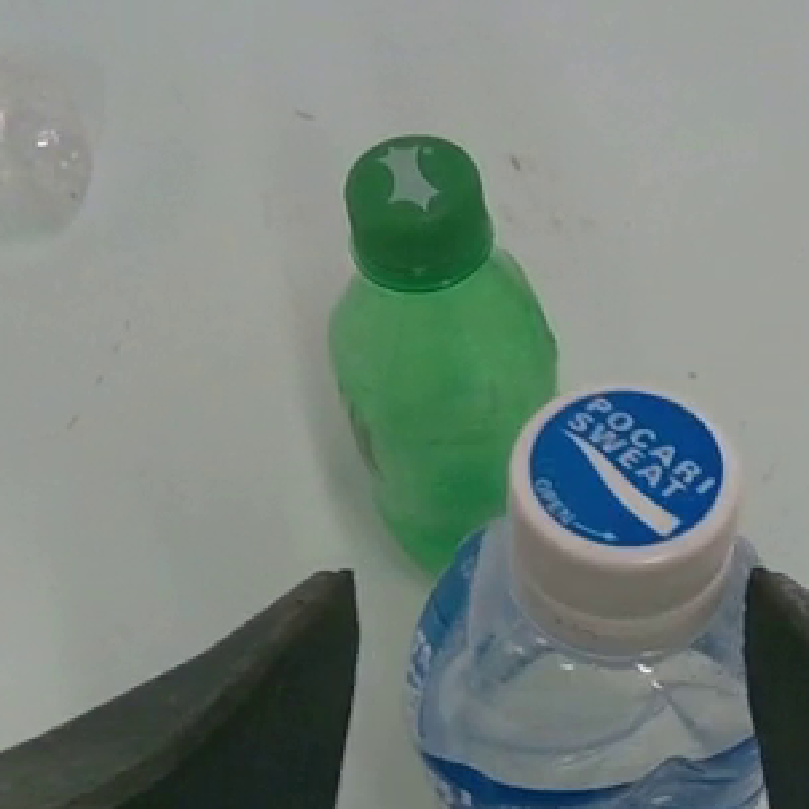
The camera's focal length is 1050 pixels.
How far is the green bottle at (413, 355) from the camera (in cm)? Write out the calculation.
Real size ≈ 5.5 cm
Edges: (339, 380), (543, 313)
Apparent size = sqrt((543 - 339)^2 + (380 - 313)^2) = 215 px
Depth = focal length * real size / apparent size = 1050 * 5.5 / 215 = 26.9 cm
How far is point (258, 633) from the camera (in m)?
0.12
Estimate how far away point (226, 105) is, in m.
0.46
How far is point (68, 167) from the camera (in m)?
0.44
